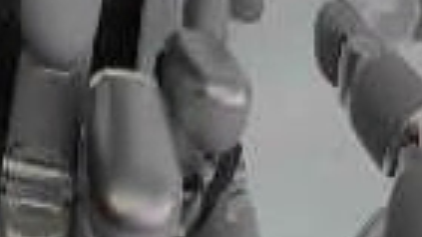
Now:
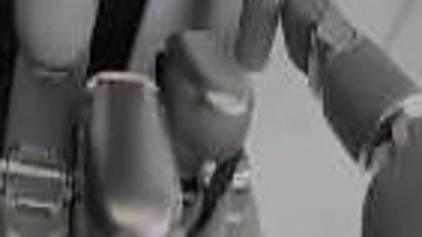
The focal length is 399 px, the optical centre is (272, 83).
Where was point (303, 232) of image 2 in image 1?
[317, 162]
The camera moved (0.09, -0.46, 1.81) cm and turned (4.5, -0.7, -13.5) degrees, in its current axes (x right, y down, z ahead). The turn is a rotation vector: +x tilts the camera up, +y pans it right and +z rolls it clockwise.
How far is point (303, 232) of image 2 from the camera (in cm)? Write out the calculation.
In image 1: (317, 162)
Lens distortion: too large to triangulate
Depth ≈ 22.3 cm
